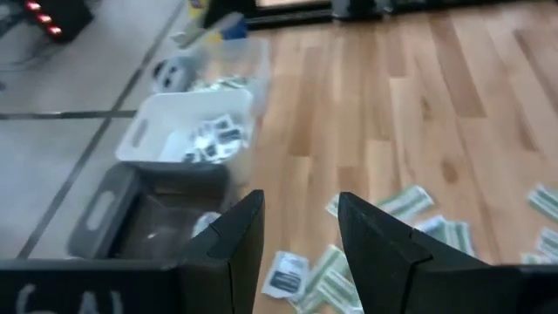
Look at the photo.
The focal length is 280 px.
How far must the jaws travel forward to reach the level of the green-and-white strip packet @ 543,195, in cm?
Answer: 21.3 cm ahead.
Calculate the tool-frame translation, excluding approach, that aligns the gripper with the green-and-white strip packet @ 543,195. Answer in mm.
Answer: Shift 313 mm to the right and 105 mm down.
